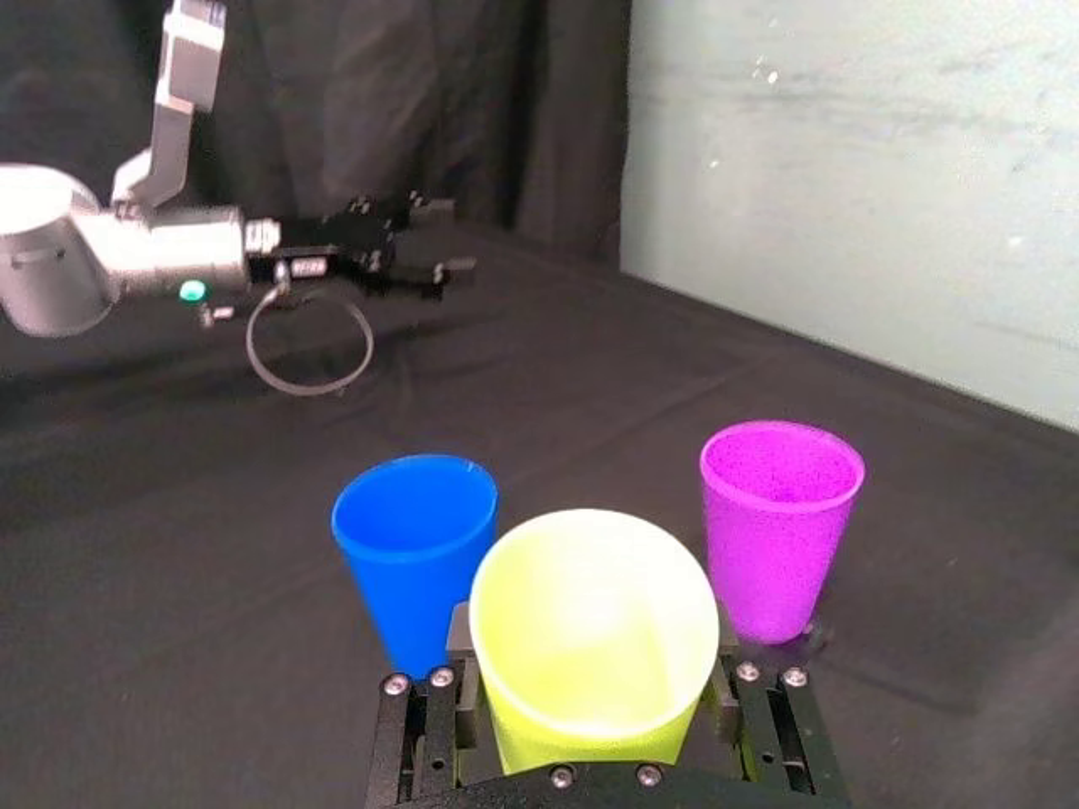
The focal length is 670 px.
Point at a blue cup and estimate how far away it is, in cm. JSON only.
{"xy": [413, 521], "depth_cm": 29.4}
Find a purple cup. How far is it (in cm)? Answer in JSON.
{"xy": [781, 481], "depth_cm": 30.7}
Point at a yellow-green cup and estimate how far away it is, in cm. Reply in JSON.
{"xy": [594, 619], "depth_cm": 18.1}
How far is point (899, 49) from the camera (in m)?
0.677
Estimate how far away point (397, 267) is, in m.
0.447
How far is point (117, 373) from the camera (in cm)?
56.6
